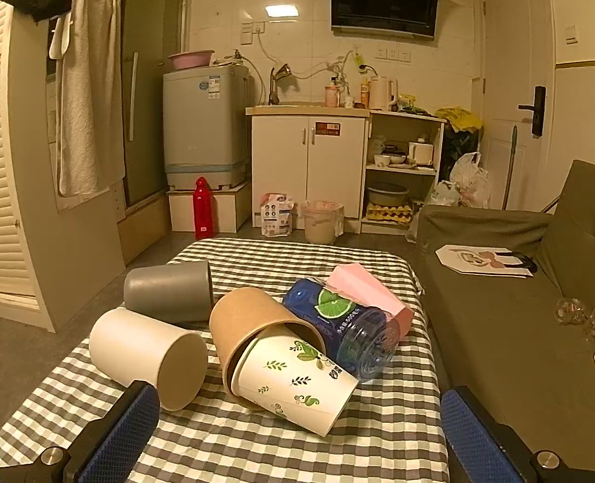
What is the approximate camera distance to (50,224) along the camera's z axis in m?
1.093

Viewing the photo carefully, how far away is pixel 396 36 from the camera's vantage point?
2.062 m

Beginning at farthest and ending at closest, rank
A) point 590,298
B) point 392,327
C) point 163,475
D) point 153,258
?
point 153,258, point 590,298, point 392,327, point 163,475

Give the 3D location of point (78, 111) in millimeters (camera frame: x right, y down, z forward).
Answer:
(-898, -571, 1118)

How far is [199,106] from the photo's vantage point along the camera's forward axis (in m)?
1.905

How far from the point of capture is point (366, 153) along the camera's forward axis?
2019mm

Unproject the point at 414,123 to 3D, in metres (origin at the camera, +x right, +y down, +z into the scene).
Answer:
(0.785, -0.825, 2.120)

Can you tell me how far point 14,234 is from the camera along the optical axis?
97.0cm

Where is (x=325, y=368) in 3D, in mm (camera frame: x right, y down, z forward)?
(20, 92, 232)

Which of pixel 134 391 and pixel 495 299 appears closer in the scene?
pixel 134 391

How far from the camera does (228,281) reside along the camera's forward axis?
48.3 cm

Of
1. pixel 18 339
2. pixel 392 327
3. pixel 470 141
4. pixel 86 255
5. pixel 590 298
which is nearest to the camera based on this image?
pixel 392 327

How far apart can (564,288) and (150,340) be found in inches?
45.78

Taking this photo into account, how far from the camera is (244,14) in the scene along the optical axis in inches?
83.74

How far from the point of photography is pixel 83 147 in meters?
1.182

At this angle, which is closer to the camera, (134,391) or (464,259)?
(134,391)

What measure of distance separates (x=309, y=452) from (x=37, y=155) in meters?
1.359

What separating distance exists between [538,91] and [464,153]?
80.3cm

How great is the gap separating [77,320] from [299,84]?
2058mm

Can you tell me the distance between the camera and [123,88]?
154.2cm

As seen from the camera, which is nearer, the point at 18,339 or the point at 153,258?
the point at 18,339

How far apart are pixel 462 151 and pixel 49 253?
2360 mm

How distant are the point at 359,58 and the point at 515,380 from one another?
7.513ft
